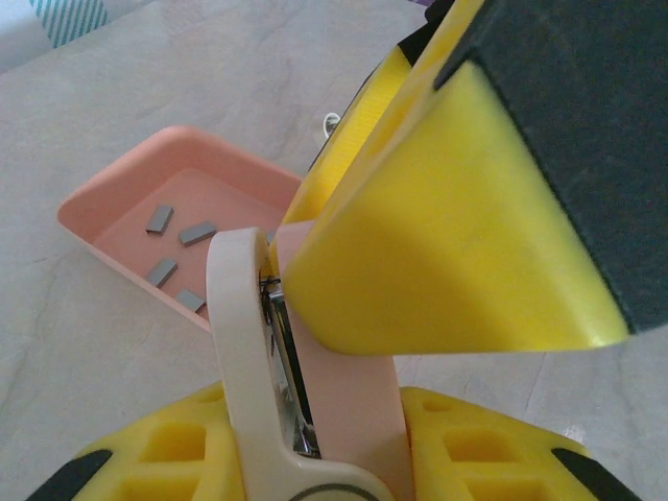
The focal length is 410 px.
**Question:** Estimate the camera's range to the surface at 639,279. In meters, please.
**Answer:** 0.041 meters.

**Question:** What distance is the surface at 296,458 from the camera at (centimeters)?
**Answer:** 6.5 centimeters.

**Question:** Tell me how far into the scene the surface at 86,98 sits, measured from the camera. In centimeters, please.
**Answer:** 43.6 centimeters.

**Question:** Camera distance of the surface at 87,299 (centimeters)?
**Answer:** 29.5 centimeters.

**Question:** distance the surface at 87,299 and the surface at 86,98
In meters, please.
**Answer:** 0.258 meters.

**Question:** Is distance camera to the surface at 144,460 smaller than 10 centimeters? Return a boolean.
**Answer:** True

